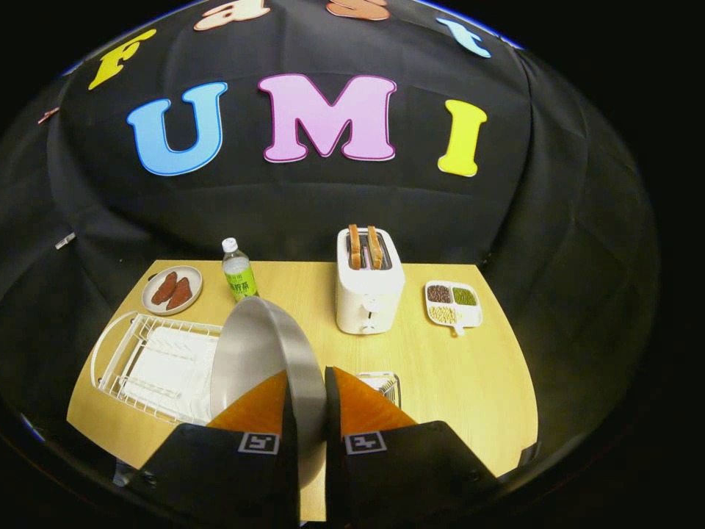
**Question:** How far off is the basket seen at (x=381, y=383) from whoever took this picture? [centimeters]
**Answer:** Roughly 34.3cm from the viewpoint.

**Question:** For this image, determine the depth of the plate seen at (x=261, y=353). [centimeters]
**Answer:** It's roughly 20.5cm from the lens.

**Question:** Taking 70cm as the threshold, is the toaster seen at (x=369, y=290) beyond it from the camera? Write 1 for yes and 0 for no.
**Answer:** 0

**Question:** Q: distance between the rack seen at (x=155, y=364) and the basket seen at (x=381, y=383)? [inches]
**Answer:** They're about 18.1in apart.

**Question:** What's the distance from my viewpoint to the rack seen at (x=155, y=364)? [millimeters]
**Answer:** Roughly 335mm.

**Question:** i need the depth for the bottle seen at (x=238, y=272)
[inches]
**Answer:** Maybe 16.7in.

